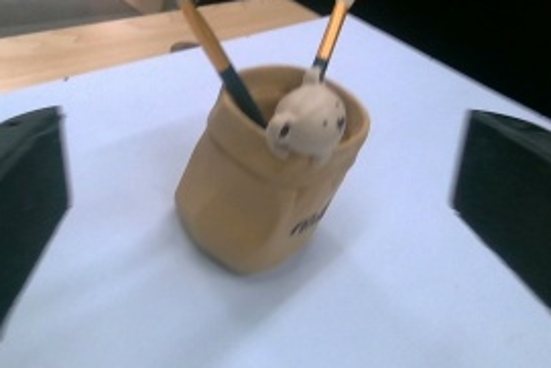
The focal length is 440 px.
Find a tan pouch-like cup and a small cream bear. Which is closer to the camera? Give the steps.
Tan pouch-like cup: at (253, 196), depth: about 18.9 cm
Small cream bear: at (305, 123), depth: about 15.9 cm
Comparison: 15.9 < 18.9
Closer: small cream bear
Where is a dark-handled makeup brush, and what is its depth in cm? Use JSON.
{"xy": [234, 88], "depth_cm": 19.2}
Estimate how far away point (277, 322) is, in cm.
19.9
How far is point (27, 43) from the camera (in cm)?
37.1
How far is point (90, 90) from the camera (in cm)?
30.5
